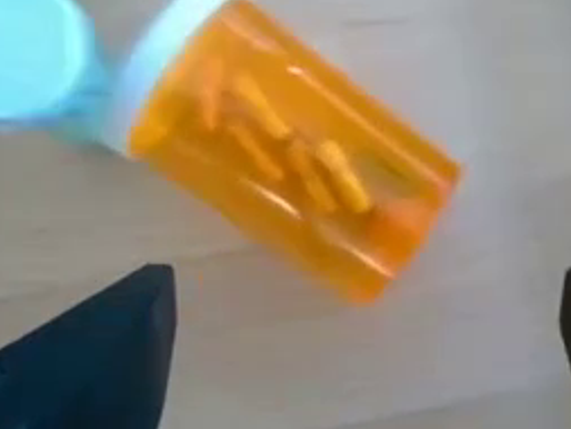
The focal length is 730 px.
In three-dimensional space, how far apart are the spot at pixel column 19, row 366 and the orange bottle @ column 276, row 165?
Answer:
102 millimetres
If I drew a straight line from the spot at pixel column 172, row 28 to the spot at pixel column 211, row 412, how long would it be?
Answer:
93 millimetres
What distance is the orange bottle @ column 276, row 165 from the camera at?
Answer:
166 millimetres
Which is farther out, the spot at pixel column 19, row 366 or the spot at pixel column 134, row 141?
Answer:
the spot at pixel column 134, row 141
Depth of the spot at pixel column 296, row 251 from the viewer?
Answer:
165 millimetres
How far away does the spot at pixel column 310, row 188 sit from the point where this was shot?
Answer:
165 millimetres
